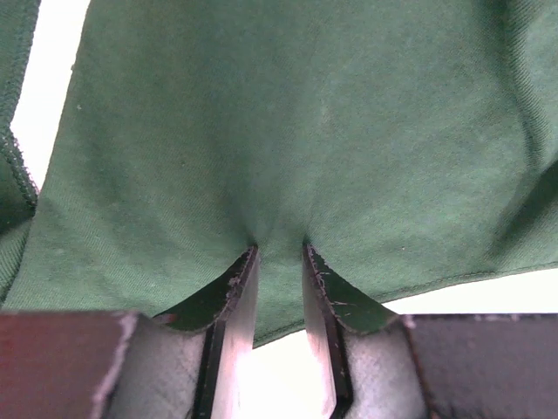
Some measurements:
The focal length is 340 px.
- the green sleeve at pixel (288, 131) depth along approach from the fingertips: 0.6 in.
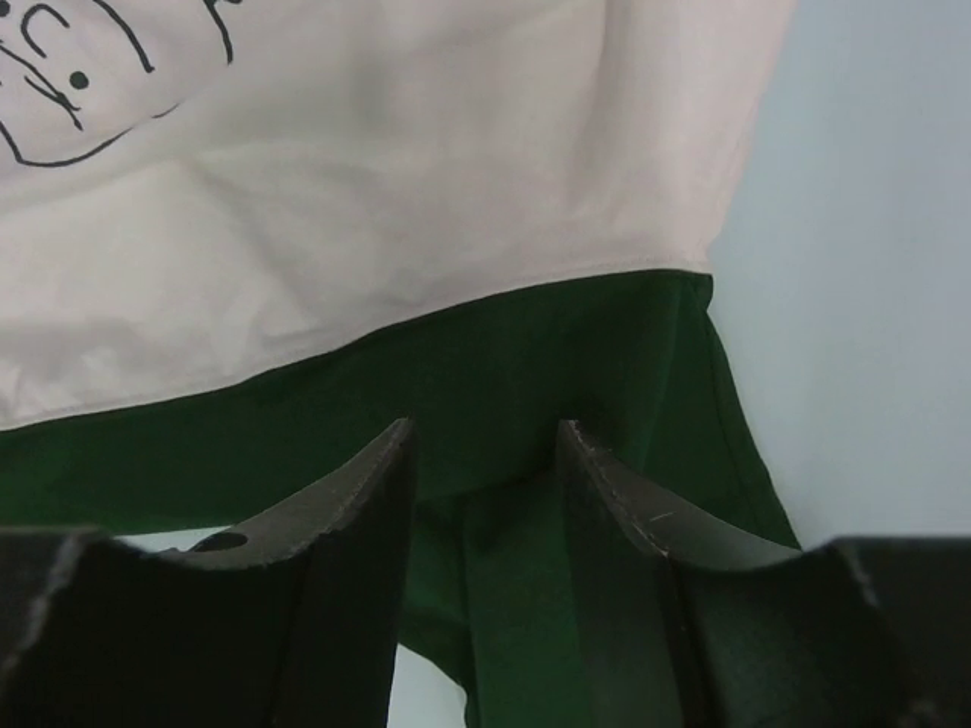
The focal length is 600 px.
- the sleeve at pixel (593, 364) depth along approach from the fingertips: 2.2 in.
